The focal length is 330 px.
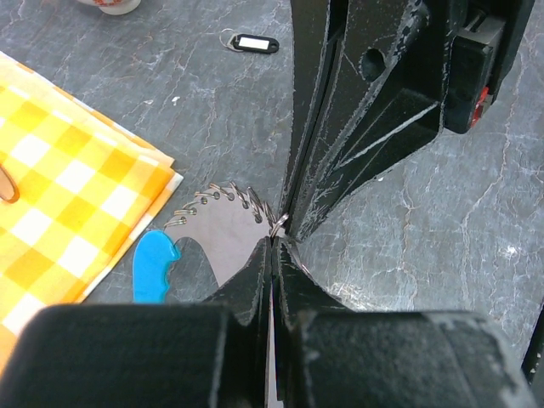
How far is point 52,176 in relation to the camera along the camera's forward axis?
28.1 cm

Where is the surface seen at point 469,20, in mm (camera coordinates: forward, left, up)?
(104, -61, 58)

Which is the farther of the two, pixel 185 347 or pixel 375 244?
pixel 375 244

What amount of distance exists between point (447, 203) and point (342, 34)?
216mm

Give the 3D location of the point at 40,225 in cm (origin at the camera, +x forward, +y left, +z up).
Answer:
(26.3, 18.9, -1.6)

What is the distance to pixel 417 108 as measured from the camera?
0.128 m

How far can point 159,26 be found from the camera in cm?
35.6

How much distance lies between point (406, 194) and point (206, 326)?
272mm

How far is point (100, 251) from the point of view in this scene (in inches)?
9.94

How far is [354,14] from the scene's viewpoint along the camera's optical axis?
94 mm

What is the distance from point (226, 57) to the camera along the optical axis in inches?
13.31

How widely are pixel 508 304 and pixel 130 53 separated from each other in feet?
1.336

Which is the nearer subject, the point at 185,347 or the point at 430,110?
the point at 185,347

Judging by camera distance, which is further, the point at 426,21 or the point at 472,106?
the point at 472,106

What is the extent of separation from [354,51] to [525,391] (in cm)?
9.3

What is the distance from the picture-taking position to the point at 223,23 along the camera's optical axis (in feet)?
1.173

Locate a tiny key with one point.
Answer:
(254, 43)

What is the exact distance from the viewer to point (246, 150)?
0.295m
